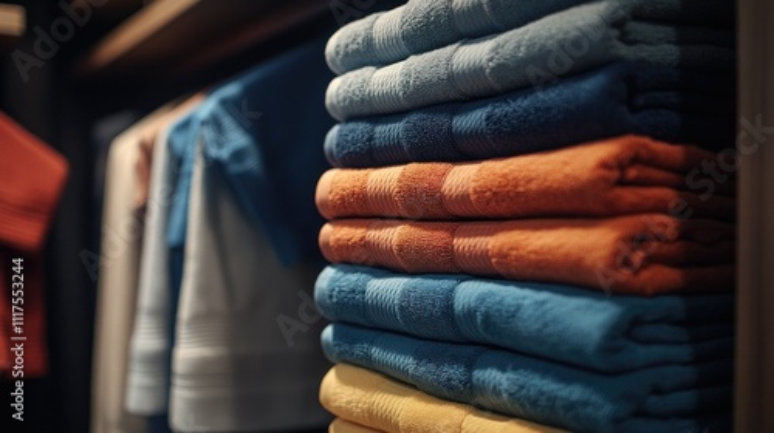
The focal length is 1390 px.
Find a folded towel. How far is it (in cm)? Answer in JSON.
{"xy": [531, 317], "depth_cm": 116.1}
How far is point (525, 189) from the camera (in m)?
1.180
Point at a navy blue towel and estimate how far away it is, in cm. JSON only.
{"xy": [548, 118], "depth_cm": 116.8}
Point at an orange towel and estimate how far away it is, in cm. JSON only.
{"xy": [536, 186], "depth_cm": 116.9}
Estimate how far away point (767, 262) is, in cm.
114.1
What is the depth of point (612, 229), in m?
1.112
